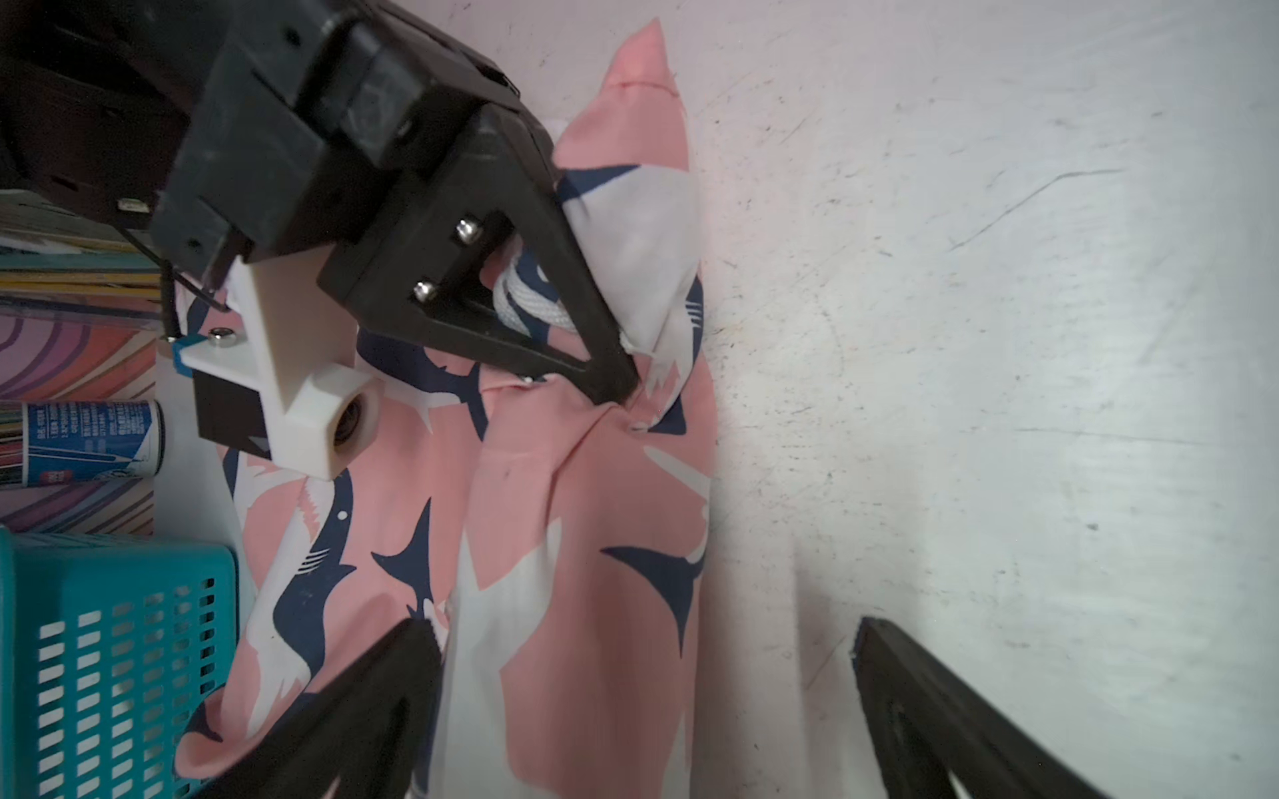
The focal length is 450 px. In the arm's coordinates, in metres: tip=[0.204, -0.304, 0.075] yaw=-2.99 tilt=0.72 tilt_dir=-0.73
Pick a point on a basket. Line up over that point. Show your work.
Basket: at (117, 611)
Where the gripper would land: (689, 603)
Gap right in the image ≈ -0.357 m
Gap up in the image ≈ -0.059 m
Image right, in the arm's axes = (cos(yaw), sin(yaw)) = (cos(-2.99), sin(-2.99)) = (-0.989, -0.151)
Image up, in the arm's axes = (-sin(yaw), cos(yaw)) = (0.151, -0.989)
Move = gap right × image right + gap up × image up = -0.357 × (-0.989, -0.151) + (-0.059) × (0.151, -0.989) = (0.344, 0.112) m
Target = tip + move = (0.204, -0.304) + (0.344, 0.112) = (0.548, -0.192) m
Distance to move = √(0.344² + 0.112²) = 0.362 m
Lined up before moving (within 0.02 m)? 0.362 ≥ 0.02, so no
